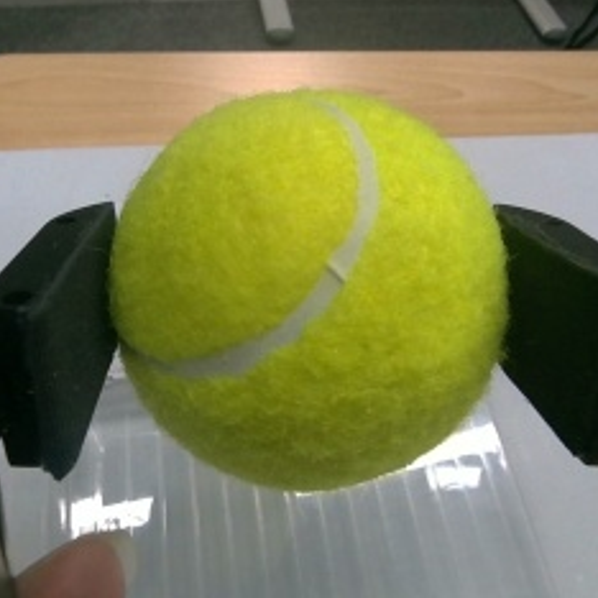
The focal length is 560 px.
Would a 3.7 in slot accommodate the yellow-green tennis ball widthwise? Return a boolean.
true

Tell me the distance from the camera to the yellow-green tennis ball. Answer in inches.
roughly 3.1 in

